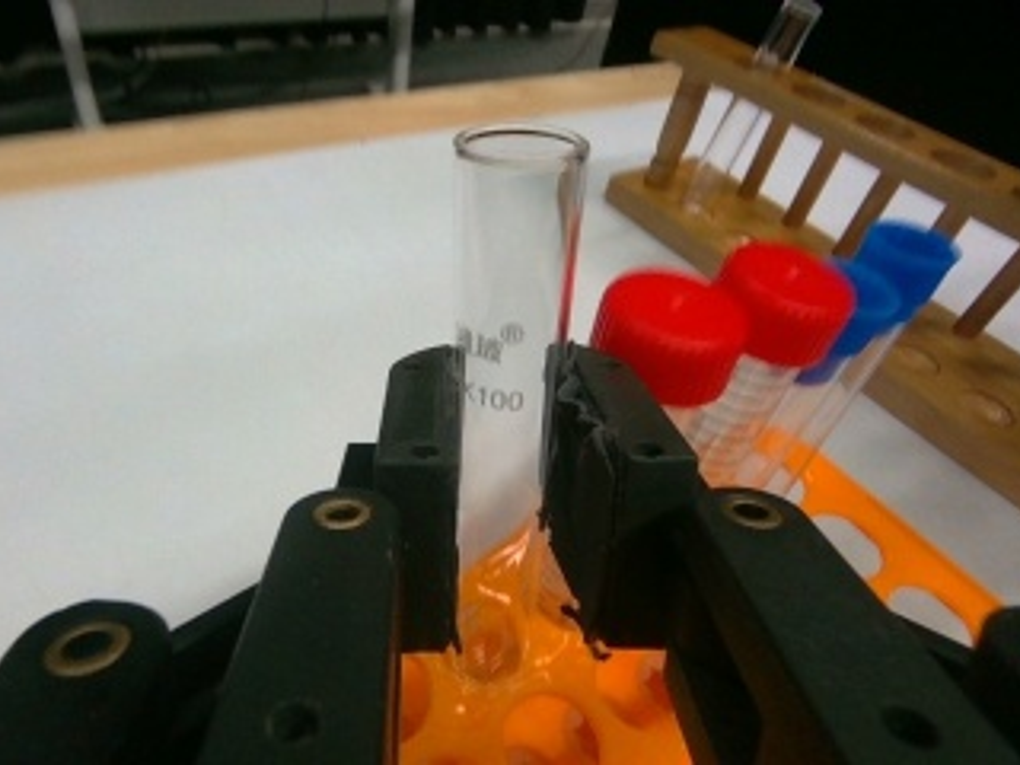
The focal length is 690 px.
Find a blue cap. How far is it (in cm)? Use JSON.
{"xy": [906, 250], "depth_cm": 12.9}
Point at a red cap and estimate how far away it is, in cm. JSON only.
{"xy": [670, 326], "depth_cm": 8.7}
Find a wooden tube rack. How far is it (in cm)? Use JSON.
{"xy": [986, 400], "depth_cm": 26.1}
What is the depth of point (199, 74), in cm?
186.9
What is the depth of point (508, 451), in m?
0.081
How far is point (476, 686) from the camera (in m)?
0.128
